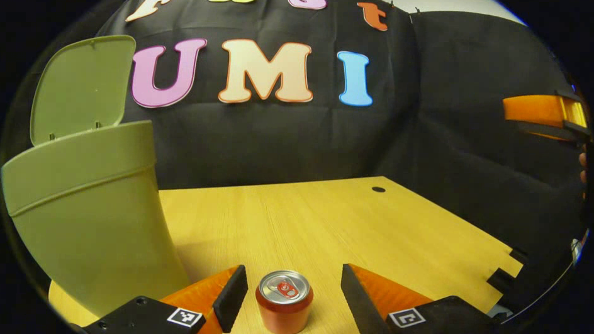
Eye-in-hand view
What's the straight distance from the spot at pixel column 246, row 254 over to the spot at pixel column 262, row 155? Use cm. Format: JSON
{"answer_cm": 43.5}
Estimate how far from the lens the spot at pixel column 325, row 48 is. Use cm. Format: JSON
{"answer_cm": 64.8}
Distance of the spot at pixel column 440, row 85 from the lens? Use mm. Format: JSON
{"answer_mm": 649}
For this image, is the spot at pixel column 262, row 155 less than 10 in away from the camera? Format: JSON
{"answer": false}
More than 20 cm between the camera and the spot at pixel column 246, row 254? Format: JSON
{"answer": true}
